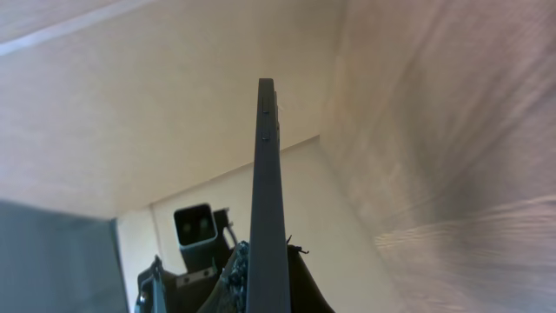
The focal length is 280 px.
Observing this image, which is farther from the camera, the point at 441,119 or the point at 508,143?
the point at 441,119

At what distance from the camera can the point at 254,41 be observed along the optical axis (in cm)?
46.7

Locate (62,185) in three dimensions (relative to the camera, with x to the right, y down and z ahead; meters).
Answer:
(-0.461, 0.066, 0.604)

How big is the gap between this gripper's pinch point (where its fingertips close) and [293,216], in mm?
875

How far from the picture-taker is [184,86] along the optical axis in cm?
49.1

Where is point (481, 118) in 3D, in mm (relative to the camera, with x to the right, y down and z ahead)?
(226, -40, 306)

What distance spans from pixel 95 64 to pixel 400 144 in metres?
0.487

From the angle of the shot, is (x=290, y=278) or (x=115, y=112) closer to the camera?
(x=290, y=278)

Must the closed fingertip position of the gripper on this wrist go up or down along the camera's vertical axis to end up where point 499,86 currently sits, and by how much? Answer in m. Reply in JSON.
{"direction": "up", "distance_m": 0.102}

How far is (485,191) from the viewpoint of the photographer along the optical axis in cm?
34.5

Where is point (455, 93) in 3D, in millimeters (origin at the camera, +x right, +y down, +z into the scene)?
(210, -72, 325)

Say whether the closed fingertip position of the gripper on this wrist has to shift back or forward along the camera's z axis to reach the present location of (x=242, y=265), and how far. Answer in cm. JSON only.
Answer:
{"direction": "back", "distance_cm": 2.2}

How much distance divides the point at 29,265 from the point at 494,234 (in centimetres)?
292.7

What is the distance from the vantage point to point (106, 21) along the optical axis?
1.109ft

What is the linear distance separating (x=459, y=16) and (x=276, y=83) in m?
0.368

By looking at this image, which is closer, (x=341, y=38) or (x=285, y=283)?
(x=285, y=283)

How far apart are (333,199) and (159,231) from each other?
59.6cm

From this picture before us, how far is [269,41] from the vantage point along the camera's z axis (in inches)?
18.93

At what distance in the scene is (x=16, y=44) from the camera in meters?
0.319

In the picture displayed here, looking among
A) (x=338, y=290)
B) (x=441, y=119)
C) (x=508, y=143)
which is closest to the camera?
(x=508, y=143)

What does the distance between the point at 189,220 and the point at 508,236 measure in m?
0.380

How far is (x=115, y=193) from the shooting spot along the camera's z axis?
0.743 metres

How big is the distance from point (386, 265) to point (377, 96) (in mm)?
589

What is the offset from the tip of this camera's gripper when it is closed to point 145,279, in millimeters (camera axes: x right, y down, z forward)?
(-109, 70, 141)

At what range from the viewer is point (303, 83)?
637 millimetres

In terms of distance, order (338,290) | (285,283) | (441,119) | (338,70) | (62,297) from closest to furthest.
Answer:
(285,283) < (441,119) < (338,70) < (338,290) < (62,297)

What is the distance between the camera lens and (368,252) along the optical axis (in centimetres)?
90.4
